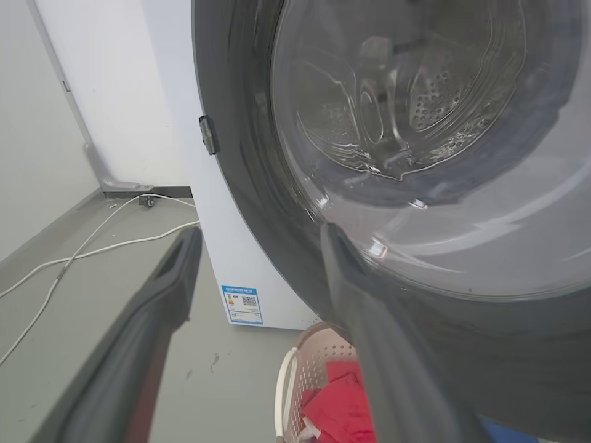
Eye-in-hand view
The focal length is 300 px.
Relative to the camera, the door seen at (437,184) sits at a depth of 16.7in.
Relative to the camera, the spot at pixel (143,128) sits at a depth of 40.4in.
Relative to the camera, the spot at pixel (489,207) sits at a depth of 16.4in.
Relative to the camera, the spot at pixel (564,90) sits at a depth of 13.2in.
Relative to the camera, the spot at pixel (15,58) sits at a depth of 30.6in.
